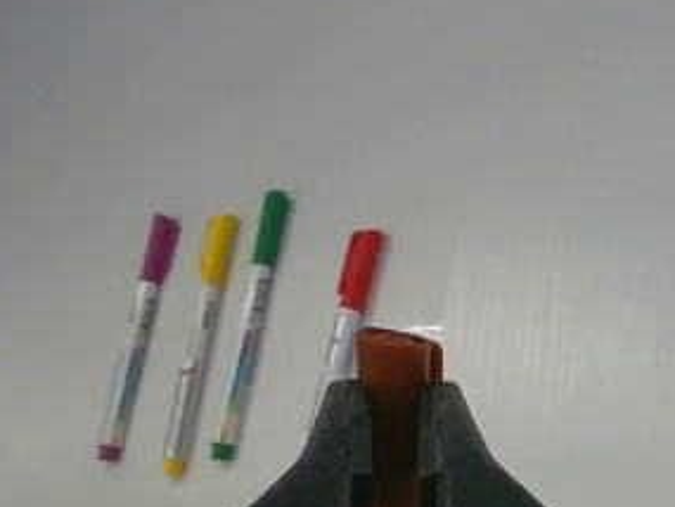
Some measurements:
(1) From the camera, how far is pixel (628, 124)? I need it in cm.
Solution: 39.1 centimeters
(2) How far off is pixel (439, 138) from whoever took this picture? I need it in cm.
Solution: 45.1 centimeters
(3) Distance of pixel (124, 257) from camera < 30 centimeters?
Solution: no
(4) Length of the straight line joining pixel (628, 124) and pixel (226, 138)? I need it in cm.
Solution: 24.3 centimeters
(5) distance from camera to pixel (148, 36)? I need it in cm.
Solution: 63.8 centimeters
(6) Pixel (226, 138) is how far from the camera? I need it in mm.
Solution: 546 millimeters
